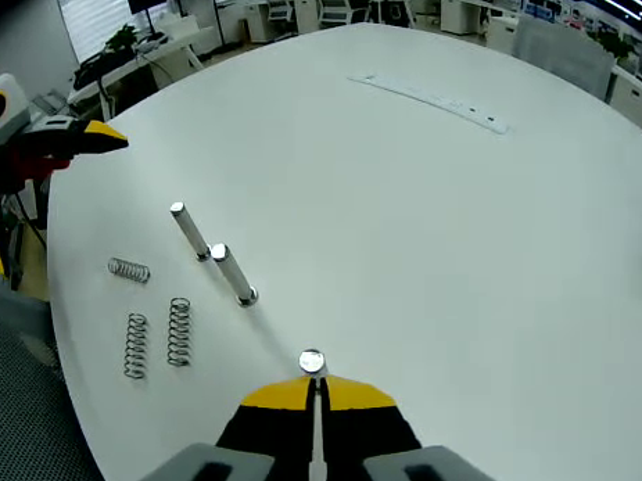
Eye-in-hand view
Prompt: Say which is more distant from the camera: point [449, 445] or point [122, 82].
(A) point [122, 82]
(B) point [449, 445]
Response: (A)

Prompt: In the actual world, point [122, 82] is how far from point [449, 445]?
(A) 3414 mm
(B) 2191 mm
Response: (A)

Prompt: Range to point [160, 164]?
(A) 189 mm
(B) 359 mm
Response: (B)

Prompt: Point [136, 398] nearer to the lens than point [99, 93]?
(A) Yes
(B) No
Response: (A)

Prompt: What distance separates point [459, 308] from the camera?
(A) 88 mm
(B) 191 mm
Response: (B)

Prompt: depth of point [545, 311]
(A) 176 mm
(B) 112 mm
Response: (A)

